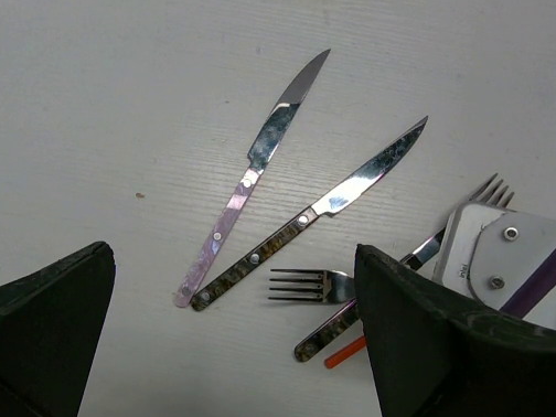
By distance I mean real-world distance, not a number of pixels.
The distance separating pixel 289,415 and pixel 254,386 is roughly 3 cm.
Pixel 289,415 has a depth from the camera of 31 cm.
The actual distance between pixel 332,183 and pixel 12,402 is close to 28 cm.
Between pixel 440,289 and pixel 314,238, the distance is 23 cm.
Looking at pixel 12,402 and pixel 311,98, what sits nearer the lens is pixel 12,402.
